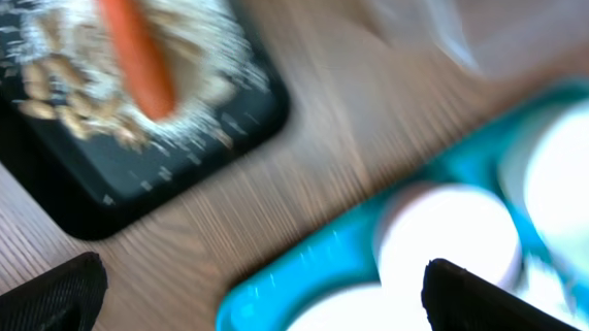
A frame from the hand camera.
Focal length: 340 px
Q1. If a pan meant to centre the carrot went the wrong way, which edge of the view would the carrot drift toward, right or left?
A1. left

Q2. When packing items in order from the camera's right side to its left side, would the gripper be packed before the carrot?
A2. yes

